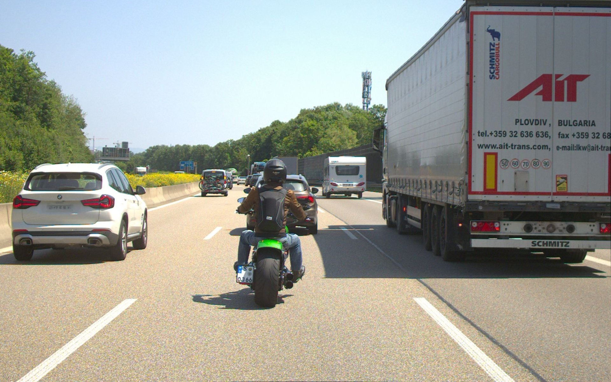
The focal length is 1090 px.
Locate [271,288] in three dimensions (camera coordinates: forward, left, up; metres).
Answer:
(11.44, 0.33, -1.05)

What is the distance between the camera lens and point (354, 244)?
23223 millimetres

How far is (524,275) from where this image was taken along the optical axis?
53.5ft

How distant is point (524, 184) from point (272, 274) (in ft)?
17.4

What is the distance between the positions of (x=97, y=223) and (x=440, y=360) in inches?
376

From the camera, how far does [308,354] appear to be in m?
9.08

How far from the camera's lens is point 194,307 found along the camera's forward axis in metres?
12.2

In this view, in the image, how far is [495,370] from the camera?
849cm

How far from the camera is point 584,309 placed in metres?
12.2

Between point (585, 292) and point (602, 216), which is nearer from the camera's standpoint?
point (585, 292)

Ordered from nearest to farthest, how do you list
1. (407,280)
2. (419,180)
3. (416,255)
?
(407,280)
(416,255)
(419,180)

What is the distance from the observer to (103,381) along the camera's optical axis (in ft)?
25.9

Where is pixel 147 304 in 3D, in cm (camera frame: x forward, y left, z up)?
(1252, 179, -134)

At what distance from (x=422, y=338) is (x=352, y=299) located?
3101mm

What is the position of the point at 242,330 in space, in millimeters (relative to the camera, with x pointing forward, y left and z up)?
(10400, 579, -1359)

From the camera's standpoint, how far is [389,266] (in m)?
17.7

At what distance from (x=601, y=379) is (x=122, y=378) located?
11.7 feet

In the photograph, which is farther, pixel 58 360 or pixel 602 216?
pixel 602 216

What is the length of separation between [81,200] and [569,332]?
897cm

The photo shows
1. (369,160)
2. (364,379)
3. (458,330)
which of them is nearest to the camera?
(364,379)

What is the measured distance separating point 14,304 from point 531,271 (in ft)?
26.7

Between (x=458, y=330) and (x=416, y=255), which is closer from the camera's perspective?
(x=458, y=330)

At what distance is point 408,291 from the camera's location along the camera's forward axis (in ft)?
46.0
